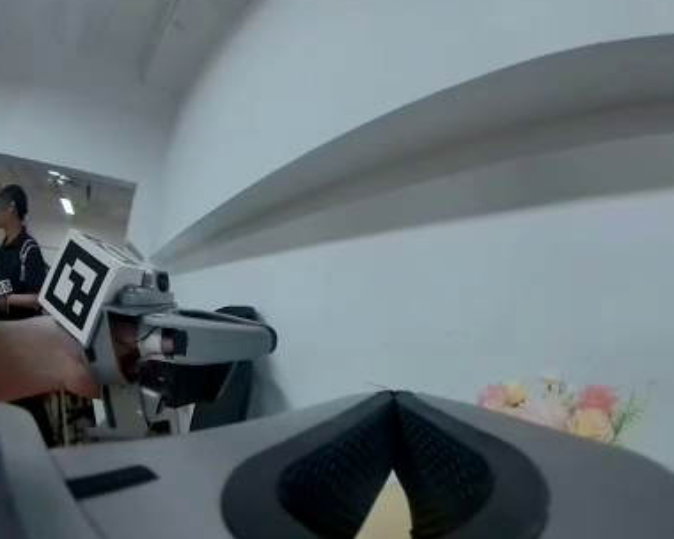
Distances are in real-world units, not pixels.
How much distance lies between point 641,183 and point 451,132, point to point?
13.4 inches
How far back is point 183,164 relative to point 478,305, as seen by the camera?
41.8 inches
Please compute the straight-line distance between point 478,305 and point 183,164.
67.3 inches
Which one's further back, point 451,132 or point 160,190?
point 160,190
